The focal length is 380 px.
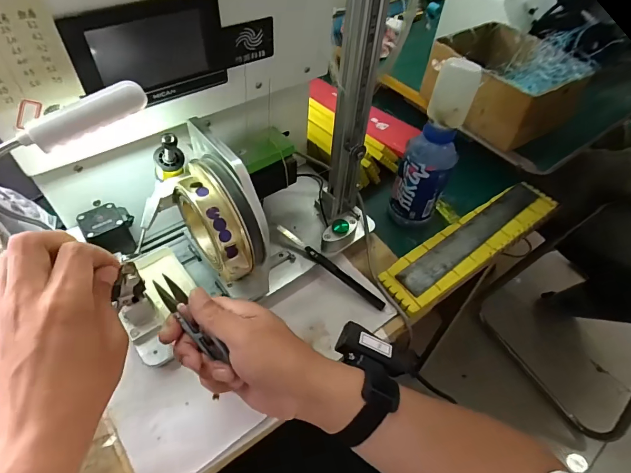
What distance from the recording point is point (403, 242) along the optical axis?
1.812 feet

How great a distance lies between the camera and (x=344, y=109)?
42.6cm

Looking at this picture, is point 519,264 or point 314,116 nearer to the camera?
point 314,116

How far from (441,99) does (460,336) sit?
0.94 m

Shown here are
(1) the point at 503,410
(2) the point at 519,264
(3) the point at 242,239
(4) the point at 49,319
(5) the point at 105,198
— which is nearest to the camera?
(4) the point at 49,319

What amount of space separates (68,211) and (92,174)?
0.05 m

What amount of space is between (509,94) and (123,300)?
55.1 centimetres

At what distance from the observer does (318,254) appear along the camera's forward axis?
503 millimetres

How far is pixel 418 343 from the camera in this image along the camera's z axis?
1.06 meters

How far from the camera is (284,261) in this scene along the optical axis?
0.50 m

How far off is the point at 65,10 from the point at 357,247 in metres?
0.41

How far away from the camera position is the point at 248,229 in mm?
336

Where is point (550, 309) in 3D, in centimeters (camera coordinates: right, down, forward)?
(72.8, 22.6, 116.7)

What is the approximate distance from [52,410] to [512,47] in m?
0.75

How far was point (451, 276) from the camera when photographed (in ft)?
1.66

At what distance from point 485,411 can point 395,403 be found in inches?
40.84

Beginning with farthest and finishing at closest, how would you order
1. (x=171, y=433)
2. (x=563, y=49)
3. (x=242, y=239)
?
(x=563, y=49) → (x=171, y=433) → (x=242, y=239)

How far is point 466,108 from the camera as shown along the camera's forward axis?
0.44 m

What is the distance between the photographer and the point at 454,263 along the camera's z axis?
521 millimetres

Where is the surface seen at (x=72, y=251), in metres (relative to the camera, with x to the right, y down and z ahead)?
(-0.180, 0.011, 0.279)

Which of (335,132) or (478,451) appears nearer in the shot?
(478,451)

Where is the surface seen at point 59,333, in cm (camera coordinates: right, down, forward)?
(-17.2, 6.5, 25.3)

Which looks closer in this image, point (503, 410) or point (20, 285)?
point (20, 285)
